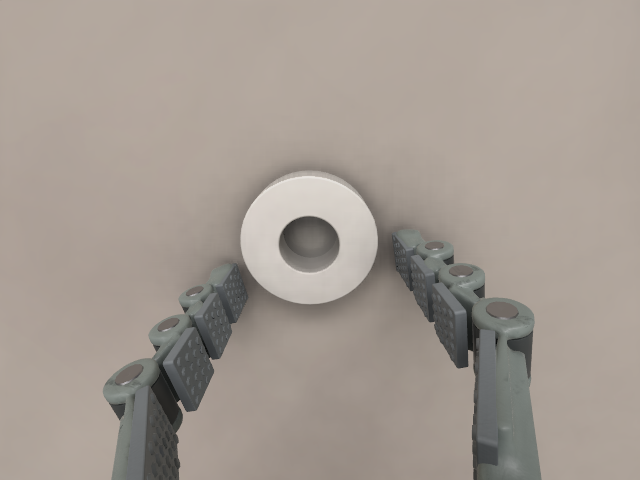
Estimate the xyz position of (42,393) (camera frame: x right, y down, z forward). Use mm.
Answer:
(-180, 100, 194)

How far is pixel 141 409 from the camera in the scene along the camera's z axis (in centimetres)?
7.8

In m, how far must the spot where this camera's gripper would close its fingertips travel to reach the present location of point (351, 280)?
0.017

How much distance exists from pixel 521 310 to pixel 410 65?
10.6cm

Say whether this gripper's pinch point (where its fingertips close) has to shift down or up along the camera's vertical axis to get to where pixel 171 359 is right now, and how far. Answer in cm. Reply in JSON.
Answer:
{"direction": "down", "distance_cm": 1.9}

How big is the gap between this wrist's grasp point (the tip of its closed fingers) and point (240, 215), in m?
0.050

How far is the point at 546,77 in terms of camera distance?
0.426 ft

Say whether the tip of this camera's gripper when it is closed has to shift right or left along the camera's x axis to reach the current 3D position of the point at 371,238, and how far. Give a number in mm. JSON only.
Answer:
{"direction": "right", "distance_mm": 25}

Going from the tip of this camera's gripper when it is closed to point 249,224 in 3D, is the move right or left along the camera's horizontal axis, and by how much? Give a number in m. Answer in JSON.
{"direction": "left", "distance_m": 0.030}

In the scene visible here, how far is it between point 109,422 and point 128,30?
0.234 m

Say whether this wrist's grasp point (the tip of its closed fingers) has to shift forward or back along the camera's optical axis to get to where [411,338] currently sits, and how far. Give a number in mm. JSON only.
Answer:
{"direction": "forward", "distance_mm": 31}

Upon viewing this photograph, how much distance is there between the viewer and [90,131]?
0.137 m

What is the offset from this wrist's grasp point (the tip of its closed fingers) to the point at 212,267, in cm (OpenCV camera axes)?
(-5.7, -0.4, 1.3)

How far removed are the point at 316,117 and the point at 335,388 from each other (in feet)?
0.533

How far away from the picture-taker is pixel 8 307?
17.0cm

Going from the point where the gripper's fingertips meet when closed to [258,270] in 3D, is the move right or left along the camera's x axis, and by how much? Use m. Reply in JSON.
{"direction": "left", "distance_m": 0.028}

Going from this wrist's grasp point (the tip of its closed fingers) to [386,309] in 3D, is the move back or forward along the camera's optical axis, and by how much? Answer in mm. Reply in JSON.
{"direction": "forward", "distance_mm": 23}

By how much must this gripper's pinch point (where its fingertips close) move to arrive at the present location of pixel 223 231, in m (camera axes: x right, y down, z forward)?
(-0.049, -0.023, 0.006)

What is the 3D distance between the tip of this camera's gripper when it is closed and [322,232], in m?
0.024

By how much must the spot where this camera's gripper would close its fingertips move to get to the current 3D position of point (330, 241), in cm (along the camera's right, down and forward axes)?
(0.7, -1.8, 0.8)
